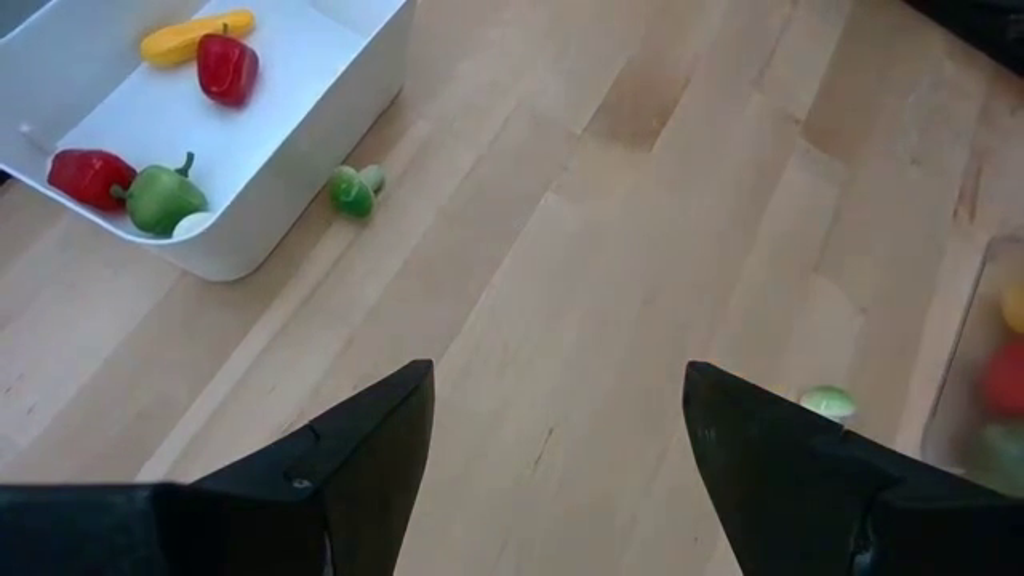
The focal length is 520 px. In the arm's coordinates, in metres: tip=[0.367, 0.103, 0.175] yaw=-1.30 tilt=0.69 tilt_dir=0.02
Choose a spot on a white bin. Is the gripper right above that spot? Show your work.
White bin: at (87, 98)
Going straight down, the gripper lands at: (470, 431)
Offset right in the image ≈ -0.214 m
Offset up in the image ≈ 0.171 m
Image right, in the arm's axes = (cos(yaw), sin(yaw)) = (cos(-1.30), sin(-1.30)) = (0.267, -0.964)
Image up, in the arm's axes = (-sin(yaw), cos(yaw)) = (0.964, 0.267)
Move = offset right × image right + offset up × image up = -0.214 × (0.267, -0.964) + 0.171 × (0.964, 0.267) = (0.108, 0.252) m
Goal = tip + move = (0.367, 0.103) + (0.108, 0.252) = (0.475, 0.355) m
Distance to move = √(0.108² + 0.252²) = 0.274 m
Lined up (within 0.02 m)? 0.274 ≥ 0.02, so no
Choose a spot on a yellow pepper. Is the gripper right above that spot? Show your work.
Yellow pepper: at (168, 47)
Going straight down, the gripper lands at: (470, 431)
Offset right in the image ≈ -0.178 m
Offset up in the image ≈ 0.205 m
Image right, in the arm's axes = (cos(yaw), sin(yaw)) = (cos(-1.30), sin(-1.30)) = (0.267, -0.964)
Image up, in the arm's axes = (-sin(yaw), cos(yaw)) = (0.964, 0.267)
Move = offset right × image right + offset up × image up = -0.178 × (0.267, -0.964) + 0.205 × (0.964, 0.267) = (0.150, 0.226) m
Goal = tip + move = (0.367, 0.103) + (0.150, 0.226) = (0.517, 0.329) m
Distance to move = √(0.150² + 0.226²) = 0.271 m
Lined up (within 0.02 m)? 0.271 ≥ 0.02, so no
